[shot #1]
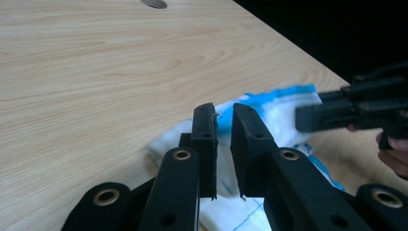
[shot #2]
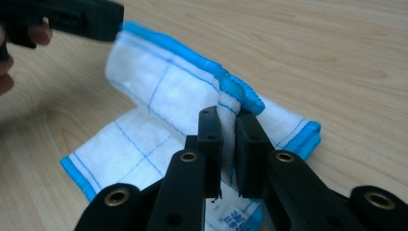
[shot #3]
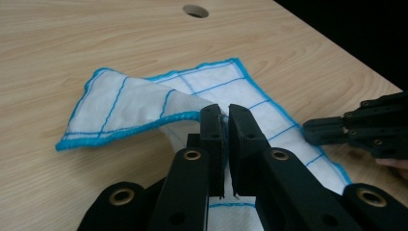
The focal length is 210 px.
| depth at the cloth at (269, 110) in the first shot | 0.154 meters |
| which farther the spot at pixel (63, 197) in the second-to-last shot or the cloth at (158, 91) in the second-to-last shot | the spot at pixel (63, 197) in the second-to-last shot |
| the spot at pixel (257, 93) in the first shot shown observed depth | 0.292 meters |
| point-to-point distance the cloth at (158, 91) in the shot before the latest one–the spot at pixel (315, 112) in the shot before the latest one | 0.130 meters |
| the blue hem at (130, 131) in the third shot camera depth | 0.177 meters |
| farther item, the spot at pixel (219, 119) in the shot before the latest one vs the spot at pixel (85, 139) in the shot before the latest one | the spot at pixel (85, 139) in the shot before the latest one |
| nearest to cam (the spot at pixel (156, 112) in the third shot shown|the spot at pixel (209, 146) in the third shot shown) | the spot at pixel (209, 146) in the third shot shown |
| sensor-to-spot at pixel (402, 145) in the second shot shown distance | 0.143 meters |
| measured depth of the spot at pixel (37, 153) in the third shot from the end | 0.150 meters |
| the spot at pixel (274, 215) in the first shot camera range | 0.069 meters |
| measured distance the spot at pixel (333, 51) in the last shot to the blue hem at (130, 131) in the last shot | 0.432 meters |
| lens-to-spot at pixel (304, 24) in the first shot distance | 0.523 meters |
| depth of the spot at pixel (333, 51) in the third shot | 0.422 meters |
